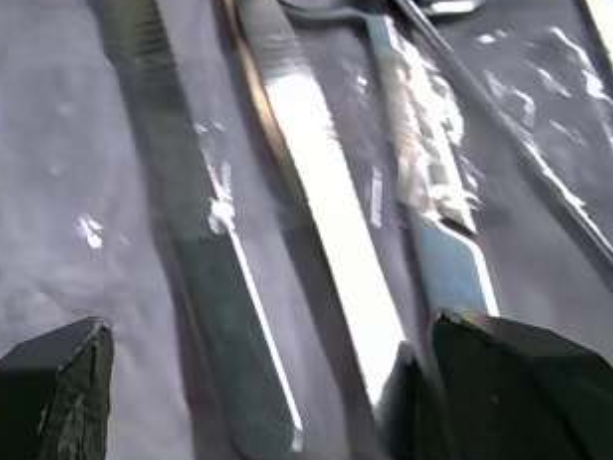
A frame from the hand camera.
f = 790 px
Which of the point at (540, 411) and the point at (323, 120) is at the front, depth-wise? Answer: I'd say the point at (540, 411).
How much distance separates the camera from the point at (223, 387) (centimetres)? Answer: About 10.3 centimetres from the camera.
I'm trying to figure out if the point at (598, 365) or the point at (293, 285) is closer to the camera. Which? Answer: The closer one is the point at (598, 365).
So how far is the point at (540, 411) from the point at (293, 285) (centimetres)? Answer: 4.5 centimetres
